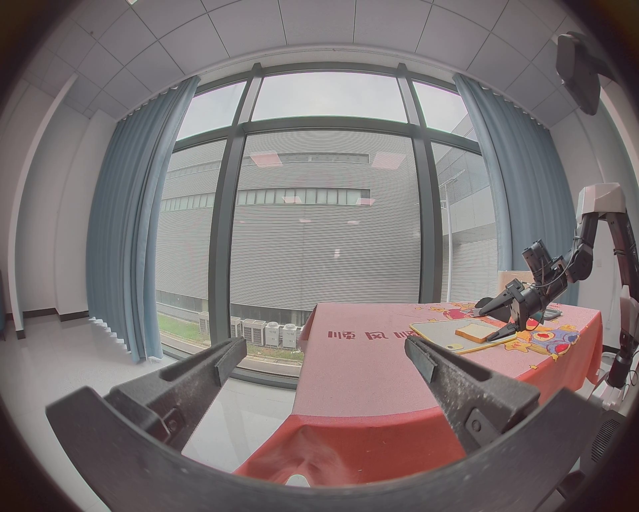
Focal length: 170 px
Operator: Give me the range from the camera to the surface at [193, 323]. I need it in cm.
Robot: About 118.5 cm from the camera.
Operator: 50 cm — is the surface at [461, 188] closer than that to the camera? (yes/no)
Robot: No
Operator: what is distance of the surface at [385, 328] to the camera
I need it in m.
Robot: Maybe 0.436 m.
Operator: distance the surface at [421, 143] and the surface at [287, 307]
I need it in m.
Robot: Close to 1.555 m.
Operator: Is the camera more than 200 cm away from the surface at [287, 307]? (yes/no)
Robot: No
